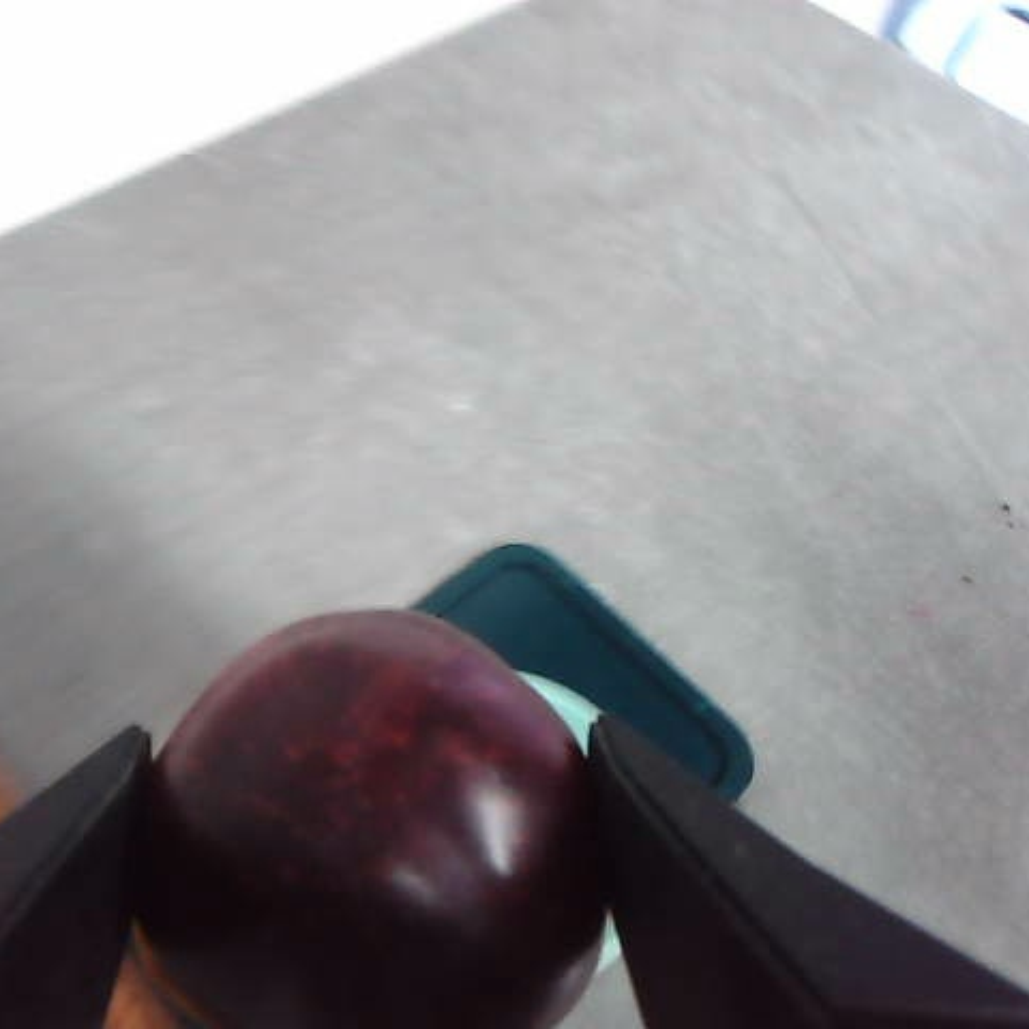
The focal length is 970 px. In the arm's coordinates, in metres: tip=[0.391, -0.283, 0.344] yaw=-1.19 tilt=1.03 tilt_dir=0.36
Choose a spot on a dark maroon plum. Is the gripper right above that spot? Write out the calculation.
Dark maroon plum: at (374, 804)
Going straight down, the gripper lands at: (382, 749)
Gap right in the picture: about -0.001 m
Gap up in the picture: about -0.014 m
Picture right, in the arm's axes = (cos(yaw), sin(yaw)) = (cos(-1.19), sin(-1.19)) = (0.372, -0.928)
Picture up, in the arm's axes = (-sin(yaw), cos(yaw)) = (0.928, 0.372)
Move = gap right * picture right + gap up * picture up = -0.001 * (0.372, -0.928) + (-0.014) * (0.928, 0.372) = (-0.013, -0.004) m
Target = tip + move = (0.391, -0.283) + (-0.013, -0.004) = (0.378, -0.287) m
Distance to move = sqrt((-0.013)^2 + (-0.004)^2) = 0.014 m
Lined up (within 0.02 m)? 0.014 < 0.02, so yes
